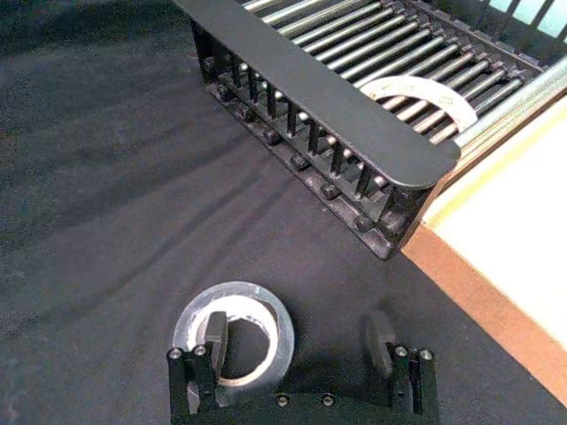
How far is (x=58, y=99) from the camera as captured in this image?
11.93 inches

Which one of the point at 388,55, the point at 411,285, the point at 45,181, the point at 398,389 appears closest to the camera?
the point at 398,389

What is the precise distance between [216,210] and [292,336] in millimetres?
107

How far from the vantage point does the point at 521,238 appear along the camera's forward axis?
0.730 ft

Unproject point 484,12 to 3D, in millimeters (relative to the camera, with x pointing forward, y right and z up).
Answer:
(306, 176, 182)

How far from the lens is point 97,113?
29.3cm

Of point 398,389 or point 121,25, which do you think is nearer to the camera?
point 398,389

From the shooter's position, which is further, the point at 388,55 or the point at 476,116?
the point at 388,55

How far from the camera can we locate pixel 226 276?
21.3 centimetres

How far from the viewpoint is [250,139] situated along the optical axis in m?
0.274

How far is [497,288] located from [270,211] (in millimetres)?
139

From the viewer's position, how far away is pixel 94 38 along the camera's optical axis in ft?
1.157

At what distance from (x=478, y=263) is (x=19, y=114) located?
373 mm

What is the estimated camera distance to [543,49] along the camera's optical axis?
0.287 metres

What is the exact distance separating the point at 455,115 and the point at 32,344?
0.315 meters

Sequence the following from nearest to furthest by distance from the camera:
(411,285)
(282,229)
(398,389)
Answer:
(398,389) → (411,285) → (282,229)

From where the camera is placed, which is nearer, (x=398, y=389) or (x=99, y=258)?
(x=398, y=389)

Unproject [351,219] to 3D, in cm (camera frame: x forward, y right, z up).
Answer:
(22.8, 4.3, -0.1)

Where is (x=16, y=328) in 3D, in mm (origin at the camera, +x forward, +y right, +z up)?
(198, -154, -63)

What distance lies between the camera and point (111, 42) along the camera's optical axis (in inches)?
13.72

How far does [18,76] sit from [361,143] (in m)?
0.343

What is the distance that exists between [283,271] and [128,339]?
96 mm

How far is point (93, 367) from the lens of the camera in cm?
18.6
